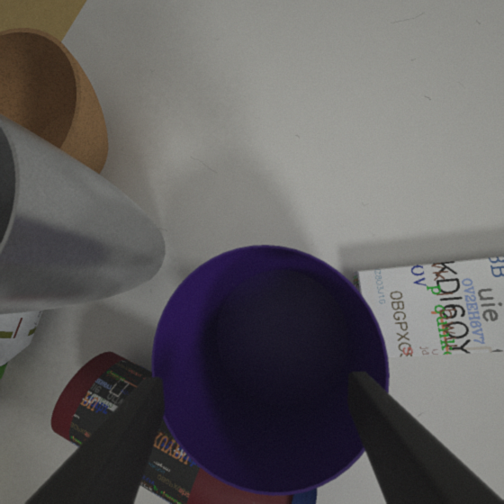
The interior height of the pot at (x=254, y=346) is 9 cm.
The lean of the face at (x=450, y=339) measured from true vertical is 90°.
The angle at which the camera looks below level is 77°.
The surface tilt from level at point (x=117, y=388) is 49°.
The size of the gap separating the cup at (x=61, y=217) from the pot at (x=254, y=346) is 4 cm.
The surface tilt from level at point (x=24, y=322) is 86°.
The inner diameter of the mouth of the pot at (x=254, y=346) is 10 cm.
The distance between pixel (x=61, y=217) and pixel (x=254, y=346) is 15 cm.
